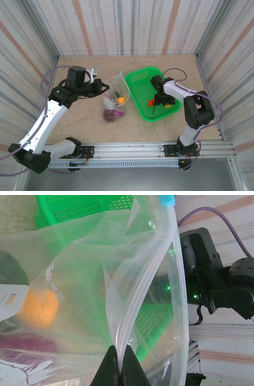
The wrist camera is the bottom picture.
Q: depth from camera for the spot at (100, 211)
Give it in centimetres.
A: 48.1 centimetres
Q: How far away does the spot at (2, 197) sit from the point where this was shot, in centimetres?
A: 32.2 centimetres
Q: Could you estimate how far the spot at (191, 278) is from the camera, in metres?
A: 0.332 metres
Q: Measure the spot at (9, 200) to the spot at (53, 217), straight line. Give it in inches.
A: 4.5 inches
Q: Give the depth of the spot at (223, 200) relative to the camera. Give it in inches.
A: 27.8 inches
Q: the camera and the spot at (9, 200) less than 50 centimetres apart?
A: yes
